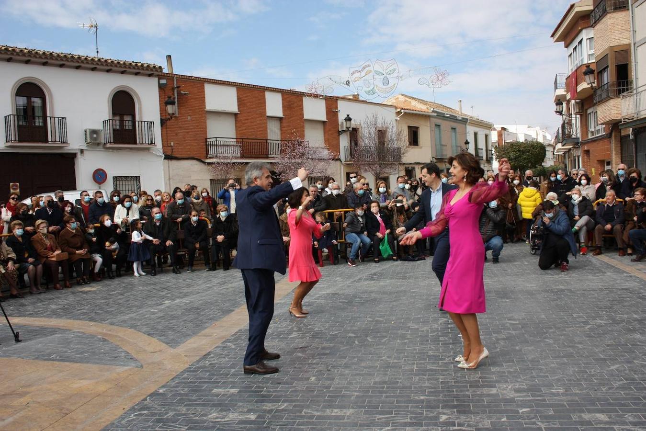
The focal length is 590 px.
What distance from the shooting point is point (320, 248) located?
12.8m

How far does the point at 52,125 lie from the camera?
2161 cm

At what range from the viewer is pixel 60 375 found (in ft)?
18.2

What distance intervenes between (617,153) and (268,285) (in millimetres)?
23013

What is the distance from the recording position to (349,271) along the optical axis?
11.9 metres

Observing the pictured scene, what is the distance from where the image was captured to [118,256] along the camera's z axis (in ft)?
41.4

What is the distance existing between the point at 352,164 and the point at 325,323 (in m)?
27.8

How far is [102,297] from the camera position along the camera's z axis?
1015cm

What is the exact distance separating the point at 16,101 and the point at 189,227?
1189 centimetres

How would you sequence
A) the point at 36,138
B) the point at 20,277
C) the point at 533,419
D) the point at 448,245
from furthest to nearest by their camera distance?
the point at 36,138 > the point at 20,277 > the point at 448,245 > the point at 533,419

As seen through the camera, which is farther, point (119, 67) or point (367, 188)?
point (119, 67)

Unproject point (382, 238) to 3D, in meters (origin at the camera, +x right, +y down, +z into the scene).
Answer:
(1.35, 0.53, 13.29)

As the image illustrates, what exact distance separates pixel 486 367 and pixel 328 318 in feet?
8.69

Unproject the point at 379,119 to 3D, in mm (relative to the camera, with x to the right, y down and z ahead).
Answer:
(3475, -5925, 36375)

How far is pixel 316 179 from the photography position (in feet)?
105

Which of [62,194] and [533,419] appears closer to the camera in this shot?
[533,419]

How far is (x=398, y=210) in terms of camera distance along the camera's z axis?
14.1 metres

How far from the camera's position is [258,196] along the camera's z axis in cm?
532

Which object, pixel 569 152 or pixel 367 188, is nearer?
pixel 367 188

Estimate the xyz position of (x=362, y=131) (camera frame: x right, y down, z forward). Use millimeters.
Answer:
(2404, -5082, 35469)

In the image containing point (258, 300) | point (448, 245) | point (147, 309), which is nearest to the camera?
point (258, 300)

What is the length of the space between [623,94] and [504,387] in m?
20.8

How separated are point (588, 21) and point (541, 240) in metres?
20.2
